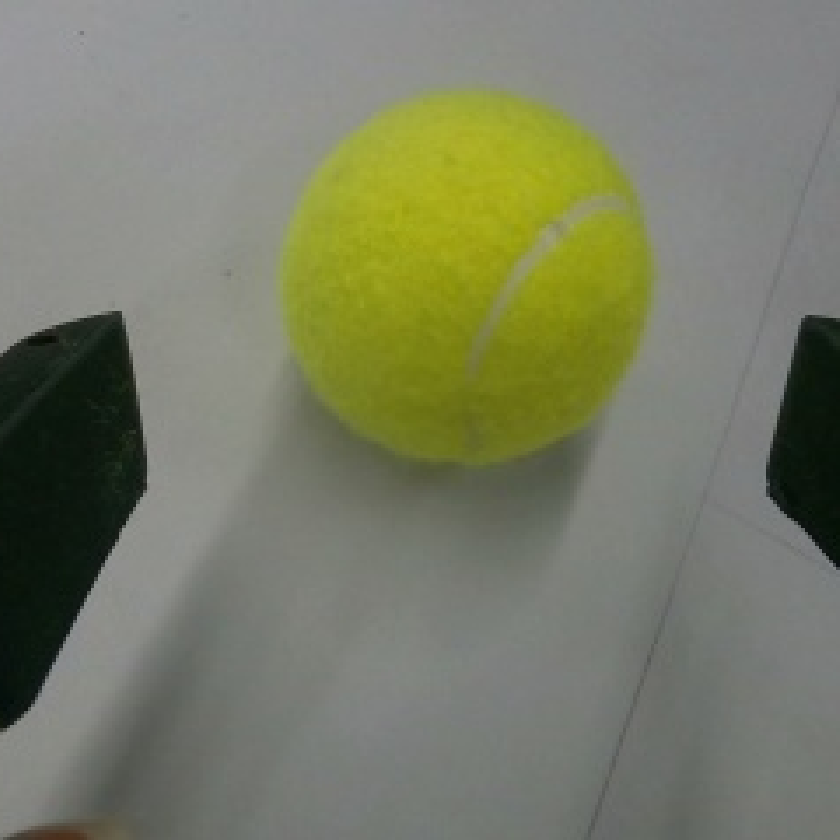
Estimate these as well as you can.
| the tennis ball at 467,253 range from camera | 10.9 centimeters |
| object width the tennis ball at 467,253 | 6.0 centimeters |
